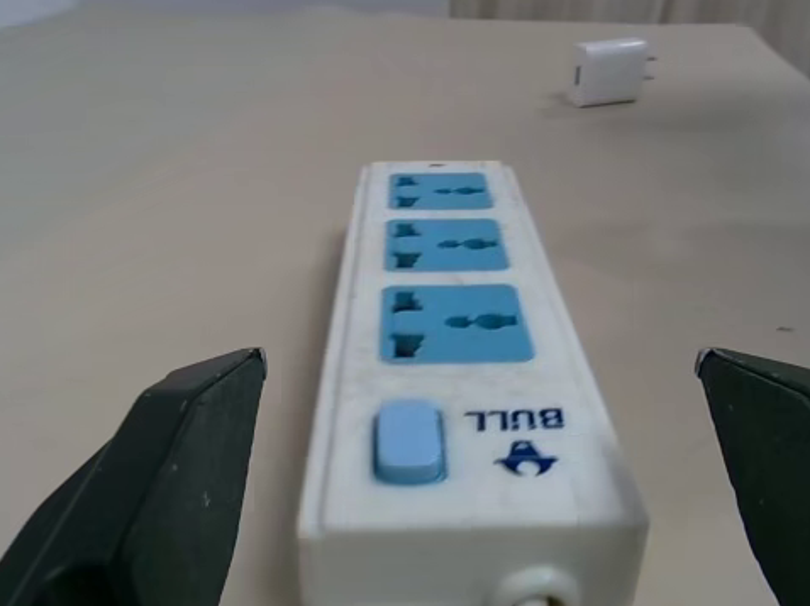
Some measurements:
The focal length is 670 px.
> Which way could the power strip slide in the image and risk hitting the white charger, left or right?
Right.
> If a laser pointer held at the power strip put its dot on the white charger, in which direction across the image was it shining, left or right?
Right.
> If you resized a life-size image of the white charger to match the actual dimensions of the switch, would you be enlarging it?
No.
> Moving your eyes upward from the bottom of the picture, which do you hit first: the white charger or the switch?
The switch.
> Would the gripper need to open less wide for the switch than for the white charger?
Yes.
